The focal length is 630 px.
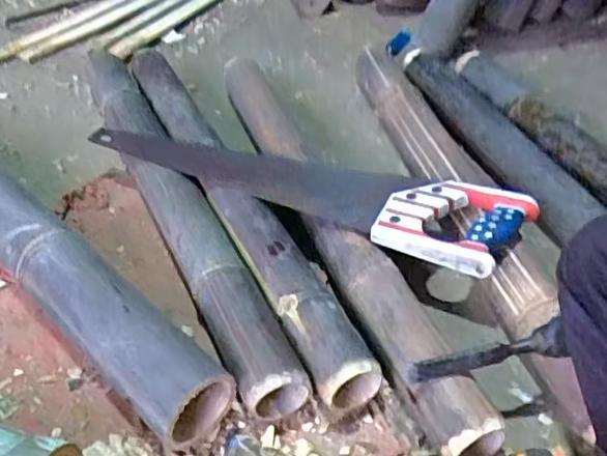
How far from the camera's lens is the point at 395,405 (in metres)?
0.570

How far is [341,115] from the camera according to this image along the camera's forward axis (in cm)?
89.4

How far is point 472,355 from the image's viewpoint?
1.705ft

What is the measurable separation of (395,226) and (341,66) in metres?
0.508

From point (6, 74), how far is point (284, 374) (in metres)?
0.764

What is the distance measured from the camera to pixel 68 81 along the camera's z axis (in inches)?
39.45

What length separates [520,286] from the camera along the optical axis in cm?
59.3

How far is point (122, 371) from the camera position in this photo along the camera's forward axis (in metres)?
0.516

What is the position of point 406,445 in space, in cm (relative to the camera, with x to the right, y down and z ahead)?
(8.7, 18.4, 53.5)

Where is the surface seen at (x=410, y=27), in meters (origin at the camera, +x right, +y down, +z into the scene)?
(0.171, -0.320, 1.007)

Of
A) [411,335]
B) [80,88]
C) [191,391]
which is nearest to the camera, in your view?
[191,391]

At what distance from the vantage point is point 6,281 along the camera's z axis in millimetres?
664

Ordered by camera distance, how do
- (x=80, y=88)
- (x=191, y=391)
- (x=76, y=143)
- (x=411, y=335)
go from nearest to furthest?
(x=191, y=391) < (x=411, y=335) < (x=76, y=143) < (x=80, y=88)

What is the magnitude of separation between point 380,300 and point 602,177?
1.069ft

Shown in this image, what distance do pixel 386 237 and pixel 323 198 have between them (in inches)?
3.40

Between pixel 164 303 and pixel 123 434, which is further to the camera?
pixel 164 303

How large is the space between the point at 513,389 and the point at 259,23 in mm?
843

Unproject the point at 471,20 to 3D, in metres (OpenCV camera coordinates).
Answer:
(0.263, -0.324, 0.986)

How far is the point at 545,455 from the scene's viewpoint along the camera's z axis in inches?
19.33

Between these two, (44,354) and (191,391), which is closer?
(191,391)

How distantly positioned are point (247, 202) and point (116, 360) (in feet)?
0.758

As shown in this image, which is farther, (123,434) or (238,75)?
(238,75)

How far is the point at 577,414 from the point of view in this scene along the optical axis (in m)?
0.528
